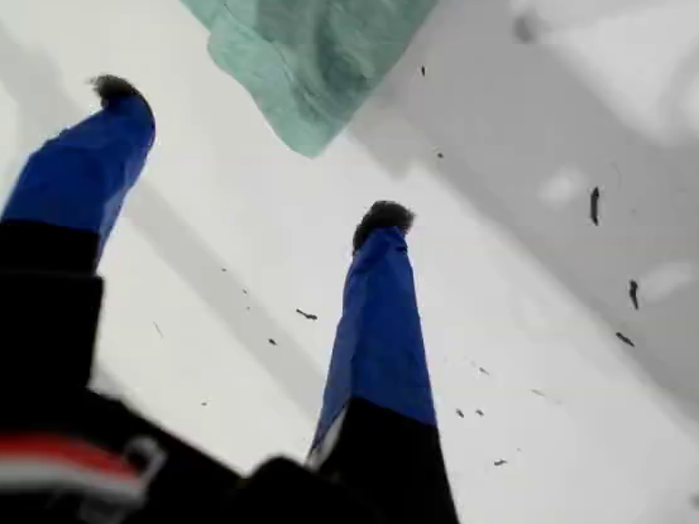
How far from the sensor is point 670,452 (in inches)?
7.57

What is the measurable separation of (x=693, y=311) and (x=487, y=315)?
0.190 feet

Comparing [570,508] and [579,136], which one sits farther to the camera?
[570,508]

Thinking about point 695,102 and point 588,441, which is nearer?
point 695,102

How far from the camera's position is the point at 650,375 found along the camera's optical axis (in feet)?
0.595

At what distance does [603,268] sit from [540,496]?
10.3 centimetres

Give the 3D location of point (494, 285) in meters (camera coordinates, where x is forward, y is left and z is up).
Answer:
(0.191, -0.045, -0.007)

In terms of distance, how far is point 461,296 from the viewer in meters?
0.199

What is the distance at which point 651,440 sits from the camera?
193 mm

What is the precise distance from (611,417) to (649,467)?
22 mm

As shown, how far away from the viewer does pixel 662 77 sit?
0.141 m

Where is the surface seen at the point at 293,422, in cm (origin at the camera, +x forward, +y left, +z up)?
(28.5, 2.6, -7.4)

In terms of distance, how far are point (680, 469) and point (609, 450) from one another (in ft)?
0.068

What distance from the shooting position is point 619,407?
19.2 cm

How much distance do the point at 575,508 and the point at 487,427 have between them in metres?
0.043

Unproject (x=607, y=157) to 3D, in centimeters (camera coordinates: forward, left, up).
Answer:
(15.6, -6.5, 2.6)

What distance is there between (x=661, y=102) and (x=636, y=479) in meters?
0.126

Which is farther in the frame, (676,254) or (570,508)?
(570,508)

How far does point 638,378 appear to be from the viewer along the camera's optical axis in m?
0.184

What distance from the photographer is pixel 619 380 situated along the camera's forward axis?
187 mm

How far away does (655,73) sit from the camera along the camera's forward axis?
14.2 cm
